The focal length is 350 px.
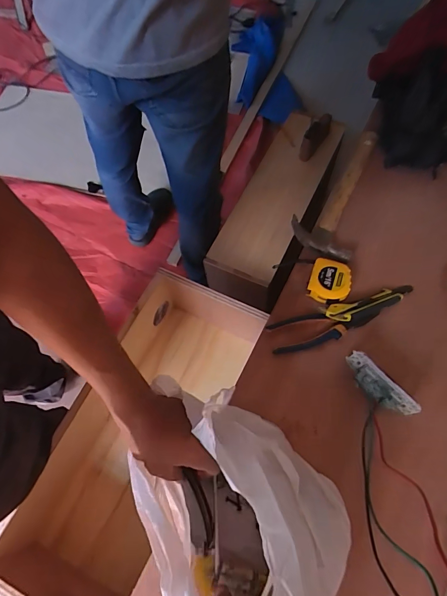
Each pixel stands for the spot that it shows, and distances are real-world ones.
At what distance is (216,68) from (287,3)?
1584mm

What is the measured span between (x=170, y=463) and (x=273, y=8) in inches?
85.22

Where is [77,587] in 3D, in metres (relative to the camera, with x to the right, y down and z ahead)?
(-0.285, 0.568, 0.682)

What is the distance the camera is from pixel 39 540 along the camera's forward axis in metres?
0.726

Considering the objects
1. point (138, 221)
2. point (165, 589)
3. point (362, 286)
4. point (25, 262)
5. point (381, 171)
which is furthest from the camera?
point (138, 221)

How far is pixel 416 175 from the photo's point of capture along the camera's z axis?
2.330ft

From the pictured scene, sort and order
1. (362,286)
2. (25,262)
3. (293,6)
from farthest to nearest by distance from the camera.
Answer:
(293,6) → (362,286) → (25,262)

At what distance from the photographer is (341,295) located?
0.571 metres

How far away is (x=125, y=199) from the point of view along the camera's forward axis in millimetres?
1128

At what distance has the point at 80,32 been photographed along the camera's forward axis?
22.78 inches

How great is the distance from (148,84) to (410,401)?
68.5 centimetres

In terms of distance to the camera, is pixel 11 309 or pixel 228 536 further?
pixel 228 536

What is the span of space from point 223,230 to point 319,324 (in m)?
0.498

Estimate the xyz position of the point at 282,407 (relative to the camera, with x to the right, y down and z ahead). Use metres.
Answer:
(0.090, 0.166, 0.530)

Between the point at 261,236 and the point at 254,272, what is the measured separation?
13.2cm

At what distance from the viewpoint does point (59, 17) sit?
571 millimetres

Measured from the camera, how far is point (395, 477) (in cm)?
48.5

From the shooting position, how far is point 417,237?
668mm

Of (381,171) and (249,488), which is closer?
(249,488)

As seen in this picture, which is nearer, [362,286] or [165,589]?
[165,589]

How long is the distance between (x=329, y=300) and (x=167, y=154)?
523 mm

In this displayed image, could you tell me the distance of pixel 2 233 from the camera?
0.894 ft

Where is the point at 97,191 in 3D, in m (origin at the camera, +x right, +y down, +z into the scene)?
(-0.513, -0.435, 1.419)
